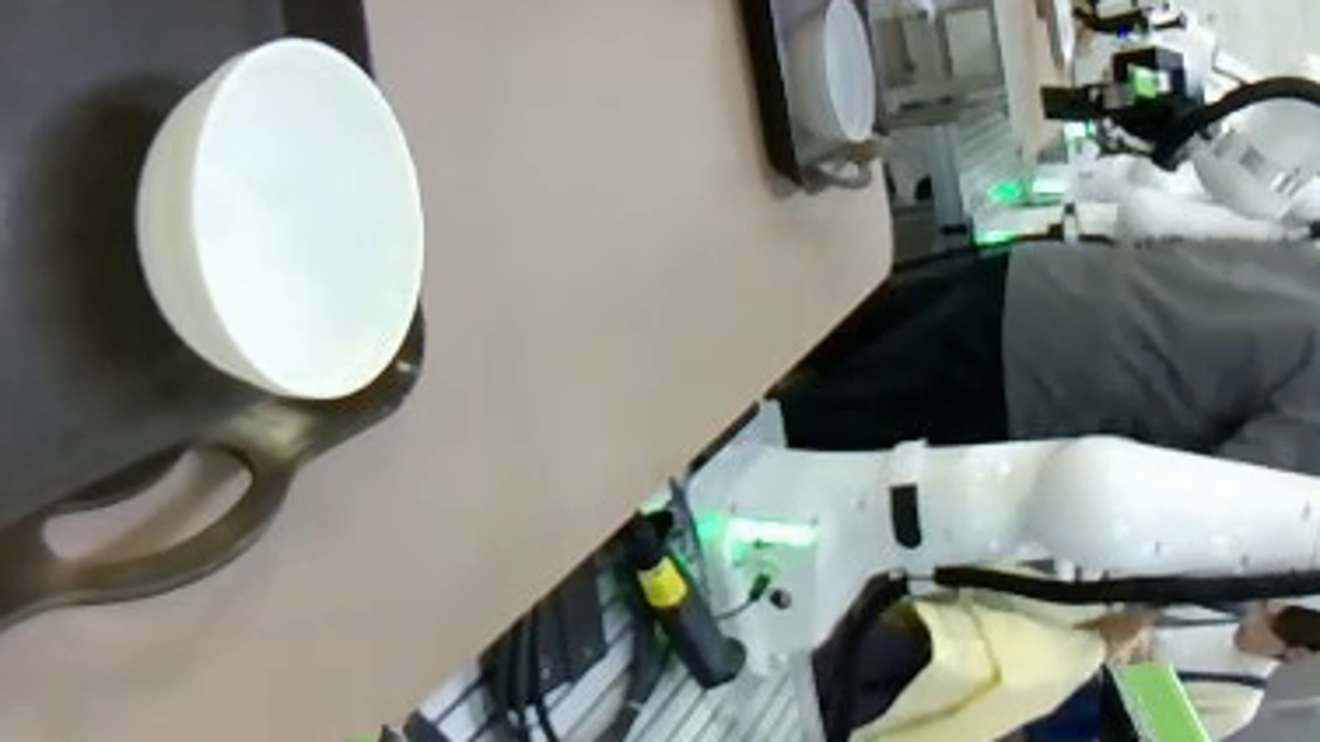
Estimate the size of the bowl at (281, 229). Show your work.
True size: about 10.7 cm
Edges: (280, 40), (280, 393)
Apparent size = 393 - 40 = 353 px
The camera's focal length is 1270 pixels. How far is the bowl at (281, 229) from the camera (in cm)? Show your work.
Distance from the camera = focal length * true size / apparent size = 1270 * 10.7 / 353 = 38.5 cm
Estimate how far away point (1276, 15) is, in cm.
444.2
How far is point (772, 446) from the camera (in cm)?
123.1
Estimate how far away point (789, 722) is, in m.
1.271
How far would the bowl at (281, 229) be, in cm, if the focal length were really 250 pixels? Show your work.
Distance from the camera = focal length * true size / apparent size = 250 * 10.7 / 353 = 7.6 cm
